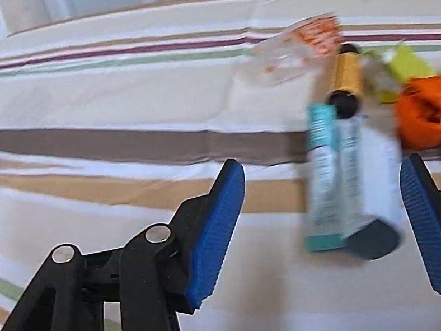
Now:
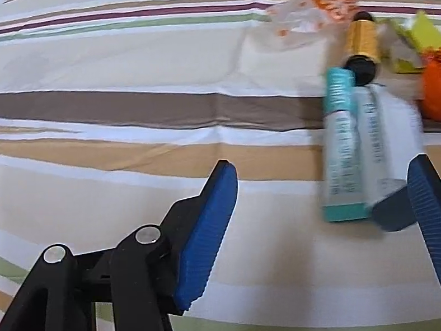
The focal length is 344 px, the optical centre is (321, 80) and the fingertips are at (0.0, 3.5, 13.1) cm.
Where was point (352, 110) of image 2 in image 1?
[333, 144]
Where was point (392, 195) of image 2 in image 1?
[367, 227]
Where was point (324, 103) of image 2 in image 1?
[307, 138]
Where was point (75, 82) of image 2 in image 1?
[76, 119]
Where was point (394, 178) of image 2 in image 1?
[368, 212]
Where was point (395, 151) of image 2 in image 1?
[372, 184]
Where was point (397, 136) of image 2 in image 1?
[375, 170]
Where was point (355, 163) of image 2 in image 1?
[334, 196]
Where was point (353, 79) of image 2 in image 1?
[336, 113]
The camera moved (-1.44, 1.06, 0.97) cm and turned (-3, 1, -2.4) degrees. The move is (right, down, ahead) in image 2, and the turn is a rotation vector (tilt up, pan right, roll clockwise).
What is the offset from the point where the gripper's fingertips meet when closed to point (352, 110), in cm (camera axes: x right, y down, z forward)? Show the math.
Same point in image 1: (333, 144)
Lens distortion: small
Corrected for the turn = (333, 144) rotated by (3, -1, 2.4) degrees = (325, 126)
Disparity in x = 325 - 352 = -27 px
Pixels from centre = 325 - 321 = 4 px
Depth = (focal length * move right - pixels from centre * move ahead) / disparity = (344 * (-1.44) - 4 * 0.97) / (-27) = (-495.36 - 3.88) / (-27) = -499.24 / (-27) = 18.5 cm
Right of the camera = (x - centre x) * depth / focal length = (352 - 321) * 18.5 / 344 = 1.7 cm
Down from the camera = (y - centre y) * depth / focal length = (110 - 80) * 18.5 / 344 = 1.6 cm
From the fingertips = (right, down, depth) - fingertips = (1.7, 1.6, 18.5) - (0.0, 3.5, 13.1) = (1.7, -1.9, 5.4) cm
Would closing now pinch that exact spot? no
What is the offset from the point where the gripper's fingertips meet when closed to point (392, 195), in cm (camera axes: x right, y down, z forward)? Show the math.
Same point in image 1: (367, 227)
Lens distortion: significant, but it mostly cancels in the depth
Corrected for the turn = (367, 227) rotated by (3, -1, 2.4) degrees = (354, 207)
Disparity in x = 354 - 392 = -38 px
Pixels from centre = 354 - 321 = 33 px
Depth = (focal length * move right - pixels from centre * move ahead) / disparity = (344 * (-1.44) - 33 * 0.97) / (-38) = (-495.36 - 32.01) / (-38) = -527.37 / (-38) = 13.9 cm
Right of the camera ~ 3.0 cm
Down from the camera ~ 4.9 cm
From the fingertips = (right, down, depth) - fingertips = (3.0, 4.9, 13.9) - (0.0, 3.5, 13.1) = (3.0, 1.4, 0.8) cm
Would closing now pinch that exact spot? maybe
